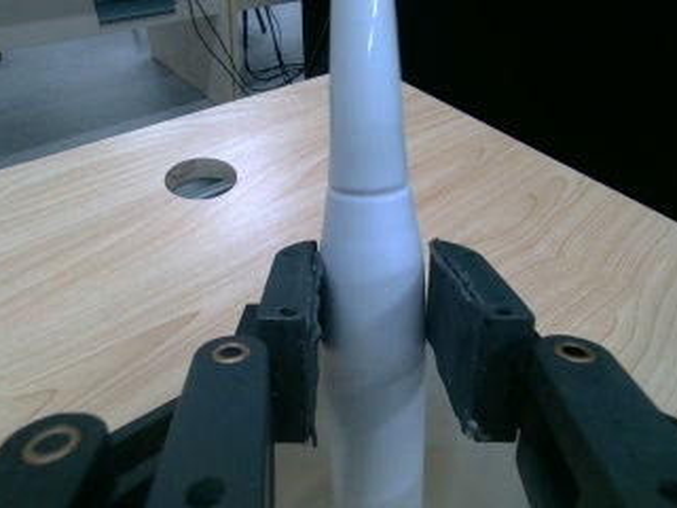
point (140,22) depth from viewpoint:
117.6 cm.
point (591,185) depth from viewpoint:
36.2 cm.
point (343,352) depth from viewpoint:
9.3 cm.
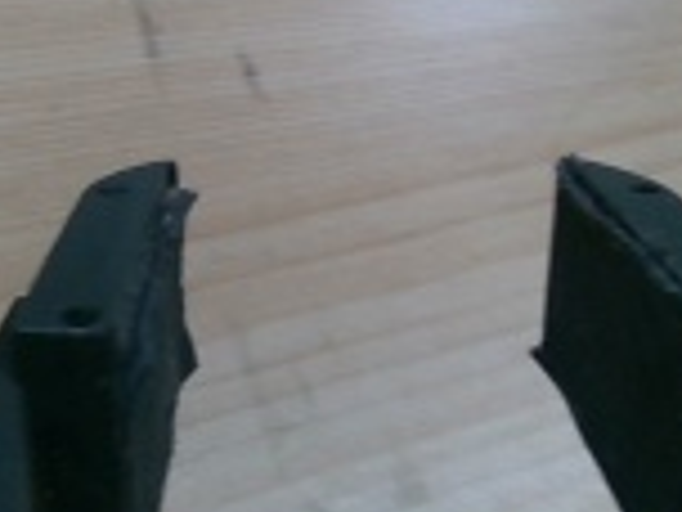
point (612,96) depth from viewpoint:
23.6 cm.
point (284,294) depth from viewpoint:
19.0 cm.
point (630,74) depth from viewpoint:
24.2 cm.
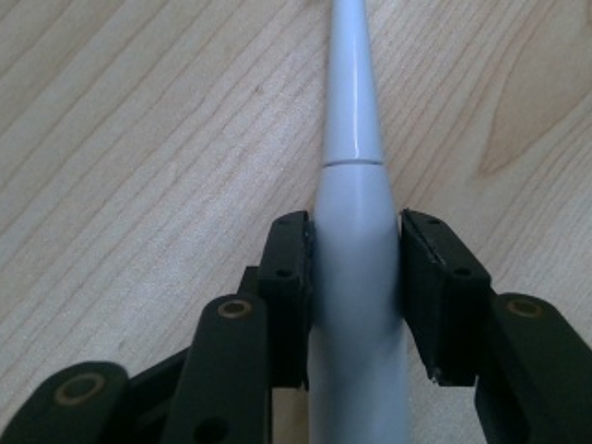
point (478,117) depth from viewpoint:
11.4 cm.
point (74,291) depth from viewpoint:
11.2 cm.
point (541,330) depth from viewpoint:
6.2 cm.
